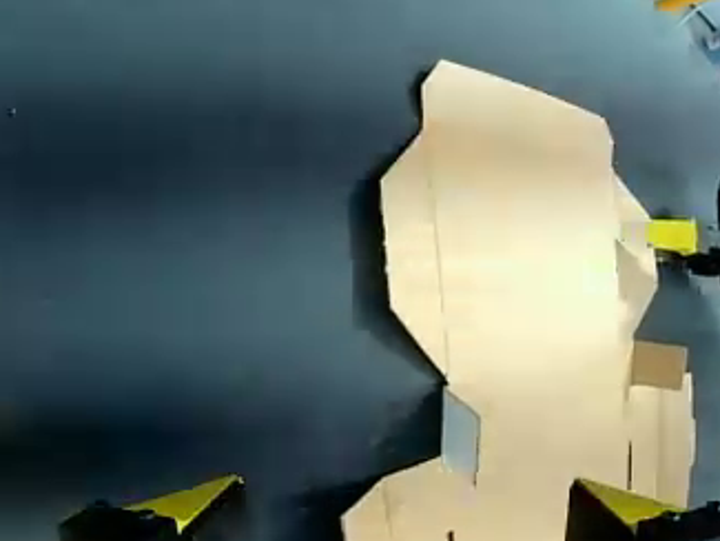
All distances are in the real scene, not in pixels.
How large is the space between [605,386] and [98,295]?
0.321 m

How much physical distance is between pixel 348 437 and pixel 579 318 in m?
0.180

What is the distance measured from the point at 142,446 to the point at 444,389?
0.488 feet

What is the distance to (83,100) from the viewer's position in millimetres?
166

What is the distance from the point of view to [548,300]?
27.5 centimetres

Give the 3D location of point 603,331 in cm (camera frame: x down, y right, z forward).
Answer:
(4.1, 17.4, 30.2)

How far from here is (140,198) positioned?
17.6 centimetres

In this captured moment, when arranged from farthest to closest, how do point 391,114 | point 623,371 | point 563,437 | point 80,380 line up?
point 623,371 → point 563,437 → point 391,114 → point 80,380

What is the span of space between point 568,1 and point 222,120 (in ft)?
1.100

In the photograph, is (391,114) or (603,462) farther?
(603,462)

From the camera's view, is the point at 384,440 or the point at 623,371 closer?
the point at 384,440

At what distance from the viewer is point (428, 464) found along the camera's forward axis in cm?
22.3

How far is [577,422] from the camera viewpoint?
28.1cm

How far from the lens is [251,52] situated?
20.4 cm

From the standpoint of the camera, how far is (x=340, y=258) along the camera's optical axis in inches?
8.45

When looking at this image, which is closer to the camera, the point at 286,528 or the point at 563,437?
the point at 286,528

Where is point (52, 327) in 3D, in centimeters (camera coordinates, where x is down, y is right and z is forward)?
(1.8, -12.1, 15.4)

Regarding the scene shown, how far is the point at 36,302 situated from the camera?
0.497 feet

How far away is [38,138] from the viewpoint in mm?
156

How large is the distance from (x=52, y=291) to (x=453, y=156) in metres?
0.207

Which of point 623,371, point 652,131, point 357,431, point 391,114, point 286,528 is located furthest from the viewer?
point 652,131

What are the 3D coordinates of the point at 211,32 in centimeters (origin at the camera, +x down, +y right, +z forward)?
(-11.5, -7.3, 19.6)

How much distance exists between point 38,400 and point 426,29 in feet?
0.906
